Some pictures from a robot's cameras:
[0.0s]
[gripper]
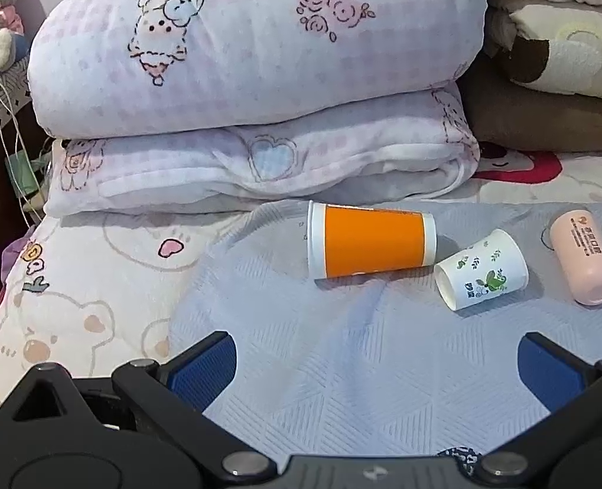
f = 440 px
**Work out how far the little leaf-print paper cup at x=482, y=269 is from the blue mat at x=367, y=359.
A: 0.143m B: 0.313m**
A: 0.143m

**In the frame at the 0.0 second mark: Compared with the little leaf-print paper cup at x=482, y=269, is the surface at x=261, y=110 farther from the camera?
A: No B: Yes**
B: Yes

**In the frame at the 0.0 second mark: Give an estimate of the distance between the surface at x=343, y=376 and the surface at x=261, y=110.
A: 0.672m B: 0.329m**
B: 0.329m

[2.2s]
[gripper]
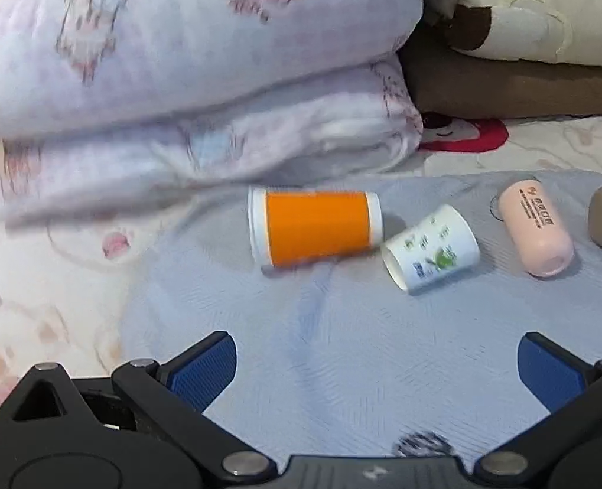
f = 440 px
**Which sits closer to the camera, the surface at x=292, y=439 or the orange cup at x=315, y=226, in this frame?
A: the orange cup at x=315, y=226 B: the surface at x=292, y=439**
B: the surface at x=292, y=439

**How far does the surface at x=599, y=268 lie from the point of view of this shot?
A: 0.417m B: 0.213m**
A: 0.417m

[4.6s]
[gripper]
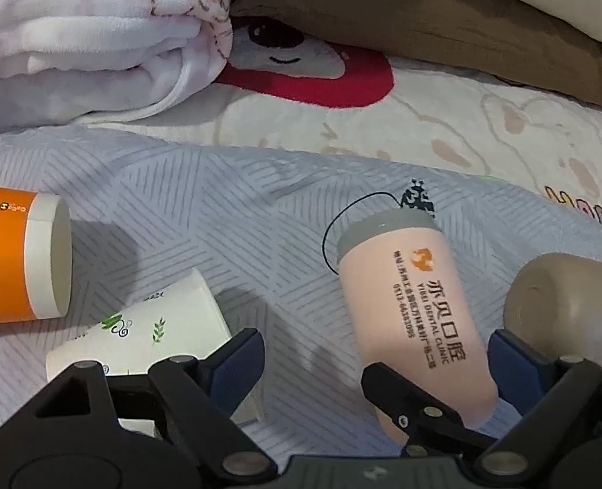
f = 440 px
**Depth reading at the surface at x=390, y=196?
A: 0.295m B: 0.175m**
A: 0.295m

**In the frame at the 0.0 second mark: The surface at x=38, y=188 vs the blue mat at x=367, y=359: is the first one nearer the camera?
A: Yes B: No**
B: No

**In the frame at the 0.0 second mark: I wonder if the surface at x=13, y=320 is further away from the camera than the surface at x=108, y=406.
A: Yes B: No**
A: Yes

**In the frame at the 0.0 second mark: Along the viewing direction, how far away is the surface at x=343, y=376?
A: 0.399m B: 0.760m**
A: 0.399m

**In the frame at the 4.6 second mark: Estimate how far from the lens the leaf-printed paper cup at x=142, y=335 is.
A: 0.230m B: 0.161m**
B: 0.161m

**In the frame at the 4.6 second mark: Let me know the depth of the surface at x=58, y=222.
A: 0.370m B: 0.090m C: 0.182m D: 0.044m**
C: 0.182m

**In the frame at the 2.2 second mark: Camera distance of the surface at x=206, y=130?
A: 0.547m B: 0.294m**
A: 0.547m

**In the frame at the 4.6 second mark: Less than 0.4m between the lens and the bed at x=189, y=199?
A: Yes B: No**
A: Yes

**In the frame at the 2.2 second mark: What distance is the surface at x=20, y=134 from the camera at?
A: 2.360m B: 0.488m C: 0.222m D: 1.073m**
B: 0.488m

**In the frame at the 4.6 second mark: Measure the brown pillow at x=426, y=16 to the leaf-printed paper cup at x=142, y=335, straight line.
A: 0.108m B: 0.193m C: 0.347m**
C: 0.347m

